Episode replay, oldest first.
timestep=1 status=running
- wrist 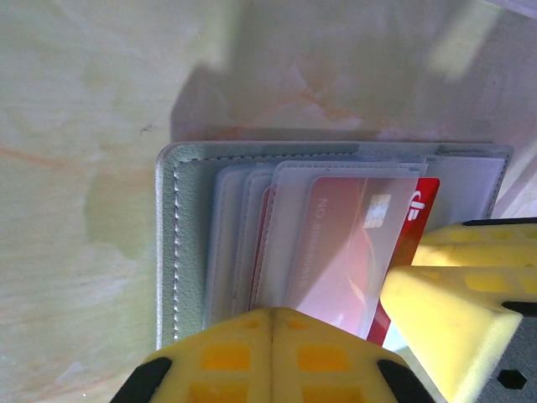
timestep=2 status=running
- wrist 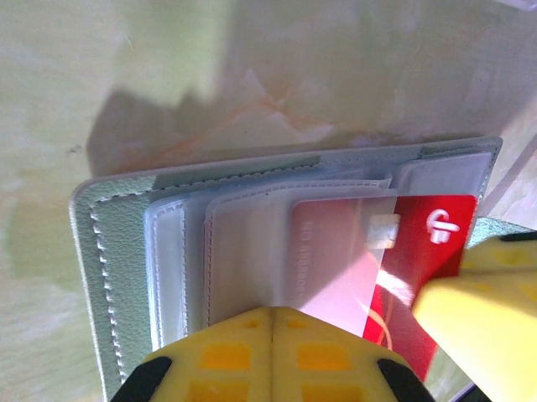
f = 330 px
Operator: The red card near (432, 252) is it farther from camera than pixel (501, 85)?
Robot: No.
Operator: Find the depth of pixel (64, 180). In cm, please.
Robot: Close to 5.8 cm.
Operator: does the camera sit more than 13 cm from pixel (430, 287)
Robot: No.
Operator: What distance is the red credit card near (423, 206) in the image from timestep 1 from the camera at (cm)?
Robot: It's 11.2 cm away.
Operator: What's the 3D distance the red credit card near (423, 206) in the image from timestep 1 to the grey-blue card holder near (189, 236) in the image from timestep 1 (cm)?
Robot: Around 8.0 cm, point to point.
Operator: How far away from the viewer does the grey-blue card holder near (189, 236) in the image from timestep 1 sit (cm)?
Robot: It's 7.7 cm away.
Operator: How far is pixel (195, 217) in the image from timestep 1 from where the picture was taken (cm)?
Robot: Roughly 7.6 cm from the viewpoint.
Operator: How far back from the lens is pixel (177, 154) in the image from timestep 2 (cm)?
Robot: Approximately 6.8 cm.
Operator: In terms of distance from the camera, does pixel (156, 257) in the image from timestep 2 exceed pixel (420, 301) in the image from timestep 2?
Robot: No.
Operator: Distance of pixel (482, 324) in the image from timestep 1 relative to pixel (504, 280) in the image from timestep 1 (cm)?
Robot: Looks like 1.9 cm.
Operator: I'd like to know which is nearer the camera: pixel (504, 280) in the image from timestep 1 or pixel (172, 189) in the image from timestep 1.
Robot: It looks like pixel (172, 189) in the image from timestep 1 is nearer.
